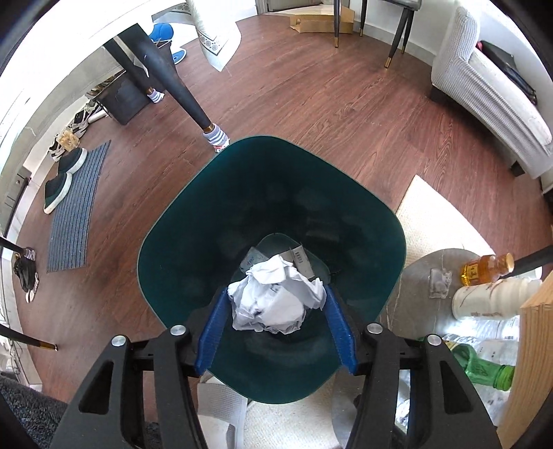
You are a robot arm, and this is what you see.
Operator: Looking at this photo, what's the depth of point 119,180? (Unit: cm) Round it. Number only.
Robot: 58
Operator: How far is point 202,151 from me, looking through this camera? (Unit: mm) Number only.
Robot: 575
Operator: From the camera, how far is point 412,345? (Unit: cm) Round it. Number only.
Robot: 7
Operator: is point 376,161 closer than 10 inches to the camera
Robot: No
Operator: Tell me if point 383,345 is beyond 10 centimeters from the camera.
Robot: No
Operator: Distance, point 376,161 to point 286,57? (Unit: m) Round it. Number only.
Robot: 0.69
